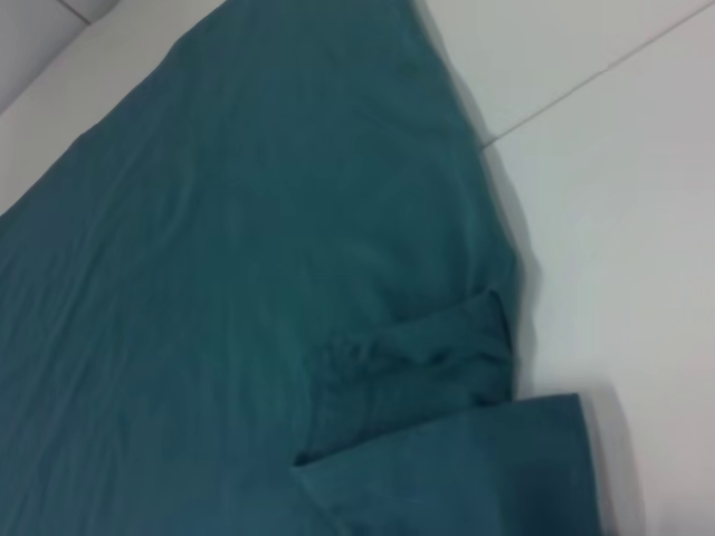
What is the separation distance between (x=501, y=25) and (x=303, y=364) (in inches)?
7.77

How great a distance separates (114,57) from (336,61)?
42.8cm

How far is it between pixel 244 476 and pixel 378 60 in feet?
0.79

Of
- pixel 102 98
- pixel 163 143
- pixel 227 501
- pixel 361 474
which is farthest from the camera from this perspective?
pixel 102 98

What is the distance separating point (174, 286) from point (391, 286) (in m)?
0.19

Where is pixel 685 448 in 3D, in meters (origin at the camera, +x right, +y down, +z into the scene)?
(0.094, 0.052, 0.201)

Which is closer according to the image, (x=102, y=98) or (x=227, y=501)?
(x=227, y=501)

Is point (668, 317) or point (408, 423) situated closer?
point (668, 317)

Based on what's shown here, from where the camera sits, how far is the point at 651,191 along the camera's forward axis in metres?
0.25

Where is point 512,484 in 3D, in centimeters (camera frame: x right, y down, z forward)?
(4.8, 6.9, 21.9)

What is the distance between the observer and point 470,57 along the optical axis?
35.0cm

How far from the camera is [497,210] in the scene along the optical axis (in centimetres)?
29.0

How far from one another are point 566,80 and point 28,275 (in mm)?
500

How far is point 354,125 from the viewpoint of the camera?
0.38 meters

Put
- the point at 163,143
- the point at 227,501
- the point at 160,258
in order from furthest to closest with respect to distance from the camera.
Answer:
the point at 163,143 → the point at 160,258 → the point at 227,501

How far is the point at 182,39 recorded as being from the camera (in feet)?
1.99

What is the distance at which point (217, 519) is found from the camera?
308 mm

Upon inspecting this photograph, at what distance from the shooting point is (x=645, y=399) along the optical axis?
0.704ft

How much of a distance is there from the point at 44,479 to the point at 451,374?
0.30 meters

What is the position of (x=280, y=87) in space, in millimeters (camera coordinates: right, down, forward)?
(-56, -123, 457)

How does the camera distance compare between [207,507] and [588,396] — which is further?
[207,507]

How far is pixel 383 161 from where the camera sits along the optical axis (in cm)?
35.0

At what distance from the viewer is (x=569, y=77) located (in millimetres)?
299
